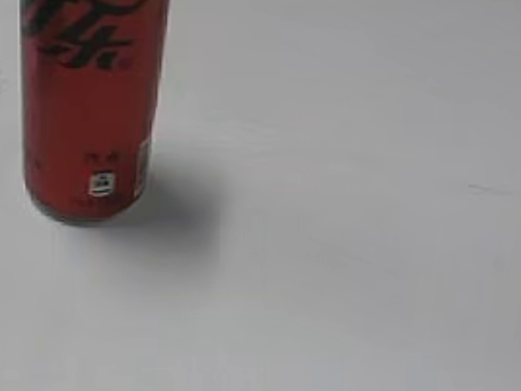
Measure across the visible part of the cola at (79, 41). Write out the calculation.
Physical size ≈ 5.3 cm
Opposite edges: (20, 41), (164, 41)
Size in the image = 164 − 20 = 144 px
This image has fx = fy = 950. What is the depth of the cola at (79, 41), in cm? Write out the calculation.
Depth = focal length × physical size ÷ size in the image = 950 × 5.3 ÷ 144 = 35.0 cm
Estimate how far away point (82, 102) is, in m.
0.36
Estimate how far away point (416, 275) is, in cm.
41.6
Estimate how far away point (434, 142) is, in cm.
47.0
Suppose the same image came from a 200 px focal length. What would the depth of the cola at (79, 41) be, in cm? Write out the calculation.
Depth = focal length × physical size ÷ size in the image = 200 × 5.3 ÷ 144 = 7.4 cm
